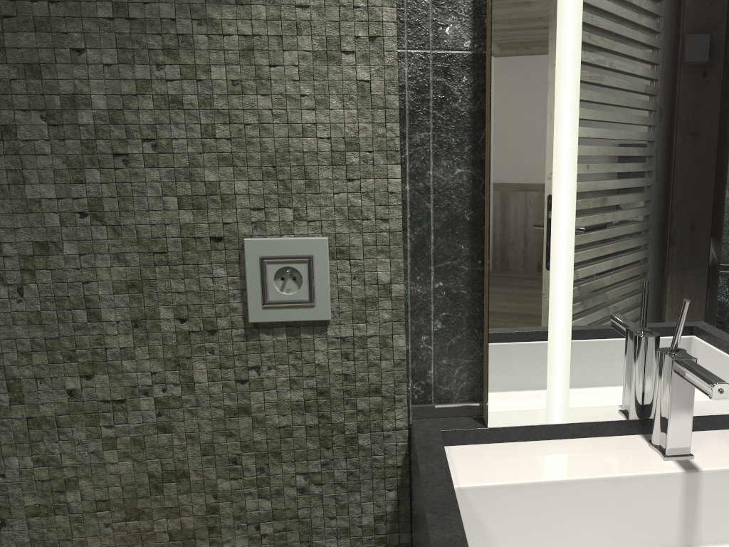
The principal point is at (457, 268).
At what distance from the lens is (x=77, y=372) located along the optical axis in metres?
0.93

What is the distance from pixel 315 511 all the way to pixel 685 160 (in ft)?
2.68

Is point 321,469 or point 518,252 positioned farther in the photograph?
point 321,469

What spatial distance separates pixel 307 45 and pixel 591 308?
0.58 m

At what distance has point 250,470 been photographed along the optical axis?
996 millimetres

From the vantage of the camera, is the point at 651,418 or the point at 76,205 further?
the point at 651,418

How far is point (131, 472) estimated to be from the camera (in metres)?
0.97

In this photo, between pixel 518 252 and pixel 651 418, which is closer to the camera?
pixel 518 252

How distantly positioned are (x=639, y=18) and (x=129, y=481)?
3.44ft

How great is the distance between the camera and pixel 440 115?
940mm

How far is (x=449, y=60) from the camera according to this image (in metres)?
0.93

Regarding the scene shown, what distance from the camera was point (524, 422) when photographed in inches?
39.3

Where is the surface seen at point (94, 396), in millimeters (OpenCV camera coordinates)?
(-552, 193, 944)

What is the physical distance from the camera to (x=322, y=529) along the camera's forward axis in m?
1.03

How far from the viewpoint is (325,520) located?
1.03m

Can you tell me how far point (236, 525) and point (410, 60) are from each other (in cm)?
79

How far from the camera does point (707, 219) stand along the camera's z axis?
977mm

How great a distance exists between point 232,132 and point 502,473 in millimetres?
631

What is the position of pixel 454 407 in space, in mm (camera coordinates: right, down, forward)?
(-6, 229, 1027)

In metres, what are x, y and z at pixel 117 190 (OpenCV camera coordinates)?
(-0.49, -0.11, 0.90)

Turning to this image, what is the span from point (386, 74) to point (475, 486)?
23.9 inches
